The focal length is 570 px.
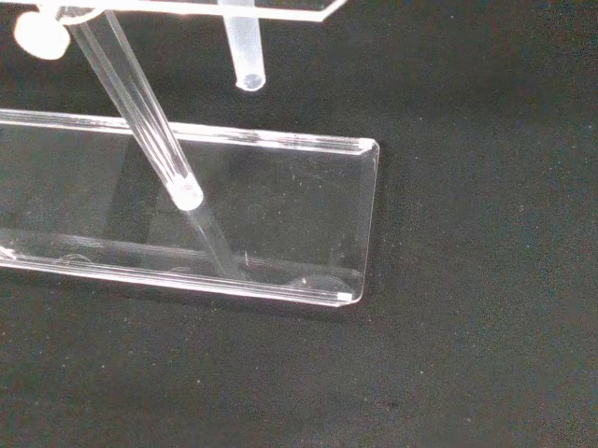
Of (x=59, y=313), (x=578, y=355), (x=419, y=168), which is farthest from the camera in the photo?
(x=419, y=168)

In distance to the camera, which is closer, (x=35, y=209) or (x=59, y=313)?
(x=59, y=313)

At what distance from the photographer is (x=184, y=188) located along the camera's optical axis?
0.961 ft

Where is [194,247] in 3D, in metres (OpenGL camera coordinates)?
(-0.057, -0.012, -0.302)

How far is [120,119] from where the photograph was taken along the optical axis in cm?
34.3

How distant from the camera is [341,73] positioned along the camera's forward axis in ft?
1.148

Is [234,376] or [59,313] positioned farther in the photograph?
[59,313]

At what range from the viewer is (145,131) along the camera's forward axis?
0.247m

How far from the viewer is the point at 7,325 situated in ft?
0.960

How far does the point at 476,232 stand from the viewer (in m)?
0.296

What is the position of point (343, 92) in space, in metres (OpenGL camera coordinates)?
(0.025, 0.080, -0.343)

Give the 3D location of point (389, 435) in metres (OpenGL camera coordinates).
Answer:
(0.039, -0.094, -0.256)

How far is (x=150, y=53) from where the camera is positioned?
0.368m

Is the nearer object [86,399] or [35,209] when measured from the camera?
[86,399]

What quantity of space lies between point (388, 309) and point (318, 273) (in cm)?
3.9

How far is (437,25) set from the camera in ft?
1.184

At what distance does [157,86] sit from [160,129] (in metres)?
0.117

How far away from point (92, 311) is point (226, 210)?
86 mm

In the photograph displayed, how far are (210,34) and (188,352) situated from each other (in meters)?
0.208

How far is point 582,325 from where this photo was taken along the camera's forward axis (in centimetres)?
27.1

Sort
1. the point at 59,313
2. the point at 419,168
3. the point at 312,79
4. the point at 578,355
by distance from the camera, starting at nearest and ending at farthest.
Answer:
the point at 578,355
the point at 59,313
the point at 419,168
the point at 312,79

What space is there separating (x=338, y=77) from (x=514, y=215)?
0.132 m

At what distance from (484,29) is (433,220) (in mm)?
139
